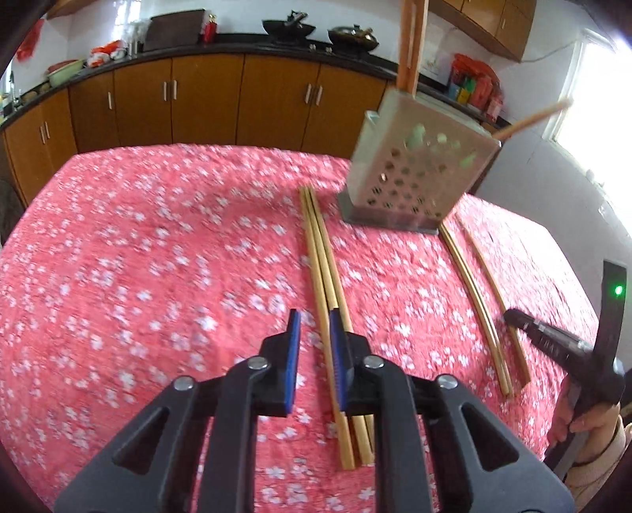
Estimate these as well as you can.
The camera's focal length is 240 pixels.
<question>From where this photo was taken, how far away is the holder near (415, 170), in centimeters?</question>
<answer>20.2</answer>
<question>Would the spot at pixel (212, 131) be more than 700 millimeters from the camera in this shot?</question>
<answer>yes</answer>
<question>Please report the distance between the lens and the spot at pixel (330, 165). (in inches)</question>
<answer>12.8</answer>
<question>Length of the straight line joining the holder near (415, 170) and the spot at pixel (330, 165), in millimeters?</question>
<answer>150</answer>
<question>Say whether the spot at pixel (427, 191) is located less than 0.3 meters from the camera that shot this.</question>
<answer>yes</answer>
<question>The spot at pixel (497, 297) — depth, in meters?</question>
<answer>0.234</answer>
